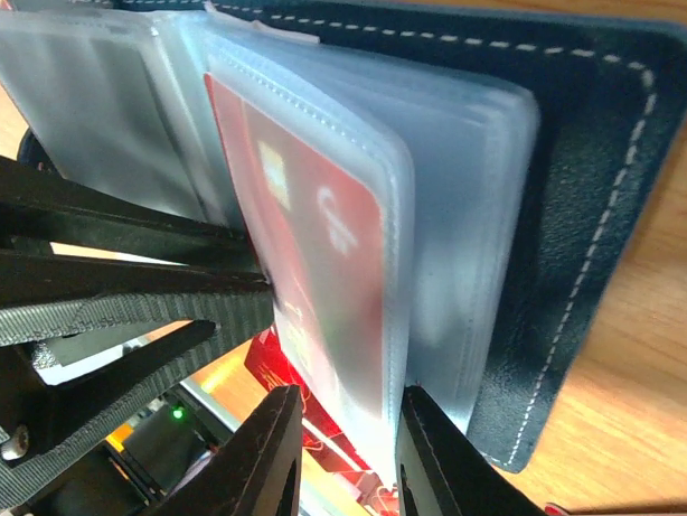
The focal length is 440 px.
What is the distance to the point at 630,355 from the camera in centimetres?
6.9

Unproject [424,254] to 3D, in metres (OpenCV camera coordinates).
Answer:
(0.013, -0.001, 0.073)

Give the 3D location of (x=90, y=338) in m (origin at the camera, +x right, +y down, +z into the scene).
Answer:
(-0.075, 0.024, 0.130)

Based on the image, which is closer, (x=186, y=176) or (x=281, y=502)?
(x=281, y=502)

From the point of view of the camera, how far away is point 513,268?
70 millimetres

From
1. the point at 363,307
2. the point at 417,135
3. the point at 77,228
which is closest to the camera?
the point at 417,135

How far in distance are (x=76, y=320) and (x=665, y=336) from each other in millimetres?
103

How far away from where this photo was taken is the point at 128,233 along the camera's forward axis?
11.2cm

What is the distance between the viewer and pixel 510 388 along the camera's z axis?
0.290 ft

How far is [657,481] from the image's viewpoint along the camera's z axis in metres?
0.083

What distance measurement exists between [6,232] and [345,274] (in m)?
0.085

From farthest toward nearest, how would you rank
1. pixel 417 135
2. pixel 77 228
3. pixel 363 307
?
pixel 77 228 > pixel 363 307 > pixel 417 135

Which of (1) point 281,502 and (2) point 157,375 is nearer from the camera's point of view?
(1) point 281,502

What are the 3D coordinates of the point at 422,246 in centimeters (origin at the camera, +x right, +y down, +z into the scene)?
(1.3, -0.2, 7.2)

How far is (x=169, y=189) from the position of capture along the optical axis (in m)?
0.119

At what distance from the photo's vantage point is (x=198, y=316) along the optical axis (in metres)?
0.103

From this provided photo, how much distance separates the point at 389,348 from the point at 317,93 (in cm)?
4.6

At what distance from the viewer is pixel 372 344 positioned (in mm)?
85

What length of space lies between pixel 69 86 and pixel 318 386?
0.099 metres

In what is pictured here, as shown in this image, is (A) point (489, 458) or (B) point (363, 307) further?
(A) point (489, 458)

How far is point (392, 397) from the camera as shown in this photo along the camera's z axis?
0.300ft

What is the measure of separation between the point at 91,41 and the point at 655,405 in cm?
12.8

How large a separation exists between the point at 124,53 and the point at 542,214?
8.7 centimetres
